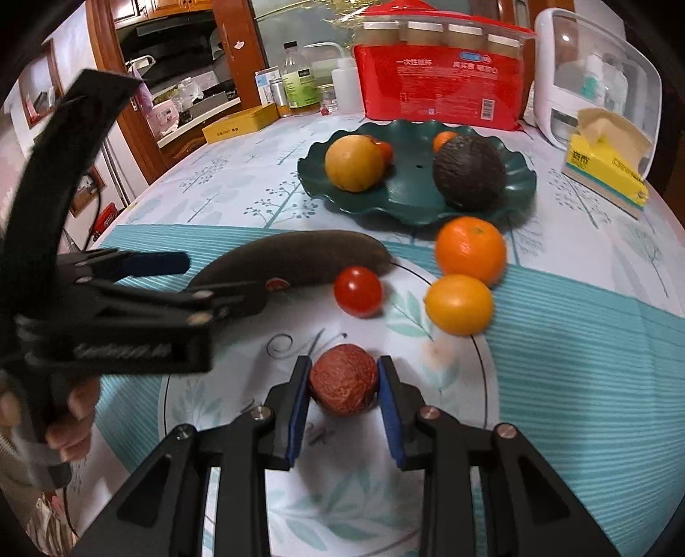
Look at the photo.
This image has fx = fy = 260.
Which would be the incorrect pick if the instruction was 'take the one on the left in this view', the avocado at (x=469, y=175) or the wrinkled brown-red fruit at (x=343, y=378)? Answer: The avocado.
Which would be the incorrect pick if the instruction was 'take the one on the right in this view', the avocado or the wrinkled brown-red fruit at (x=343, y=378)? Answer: The wrinkled brown-red fruit.
